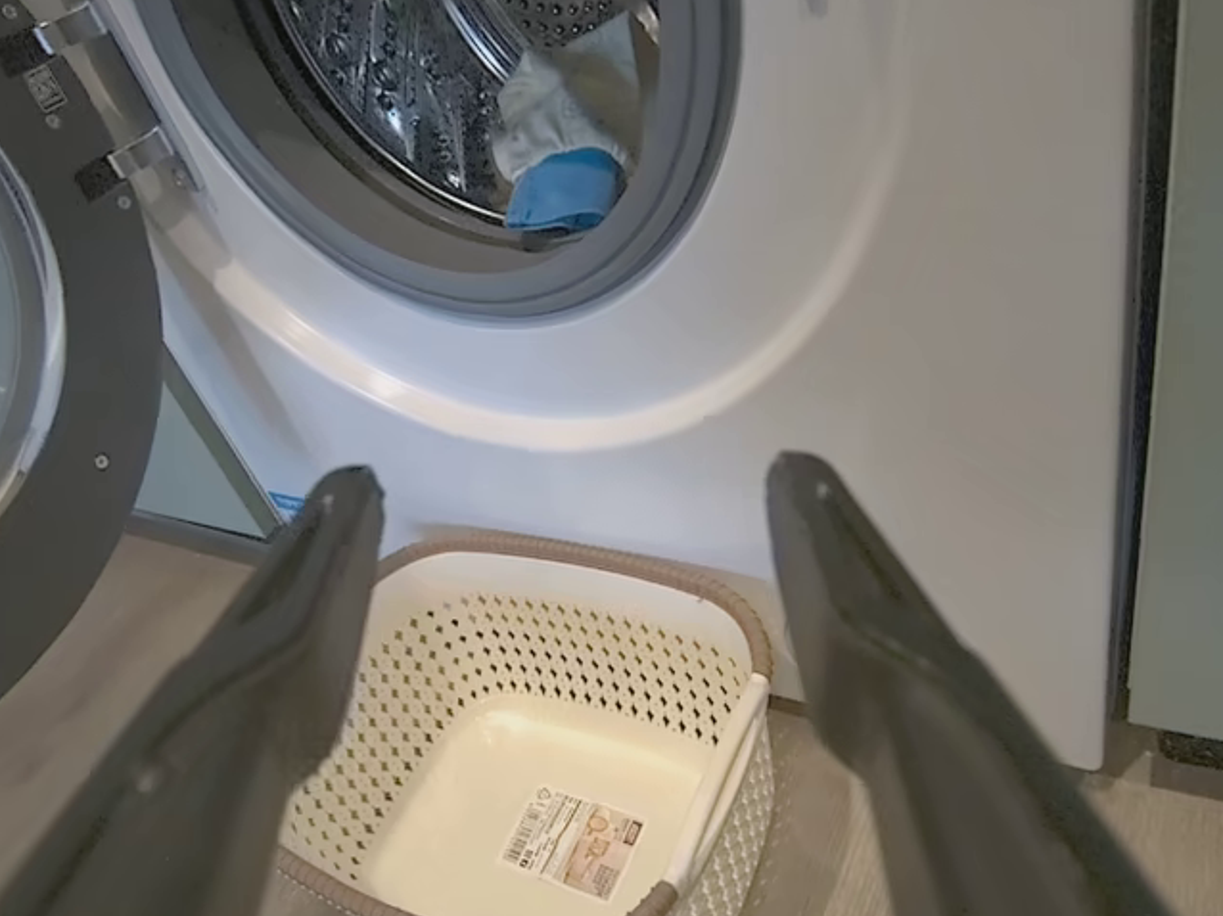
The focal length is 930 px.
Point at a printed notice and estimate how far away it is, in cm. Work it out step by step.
Location: (576, 836)
Opposite edges: (520, 823), (627, 860)
Size in pixels = sqrt((627 - 520)^2 + (860 - 823)^2) = 113 px
Physical size ≈ 7.2 cm
Distance = focal length * physical size / size in pixels = 930 * 7.2 / 113 = 59.3 cm
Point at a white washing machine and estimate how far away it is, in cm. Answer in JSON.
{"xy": [474, 251], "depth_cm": 52.2}
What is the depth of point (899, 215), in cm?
33.9
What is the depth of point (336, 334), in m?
0.57
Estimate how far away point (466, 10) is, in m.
0.74
